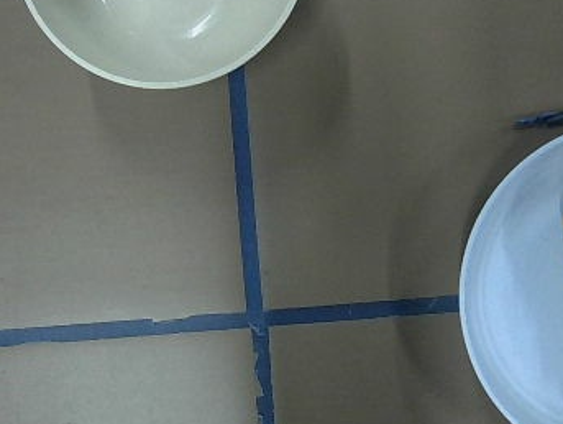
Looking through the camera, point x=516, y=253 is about eighteen inches away.
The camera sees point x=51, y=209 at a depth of eighteen inches.
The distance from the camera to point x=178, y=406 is eighteen inches.
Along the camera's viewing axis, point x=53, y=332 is eighteen inches out.
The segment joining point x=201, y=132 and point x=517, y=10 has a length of eight inches.
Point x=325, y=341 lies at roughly eighteen inches from the camera.
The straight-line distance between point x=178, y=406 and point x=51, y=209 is six inches.
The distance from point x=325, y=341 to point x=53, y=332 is six inches.
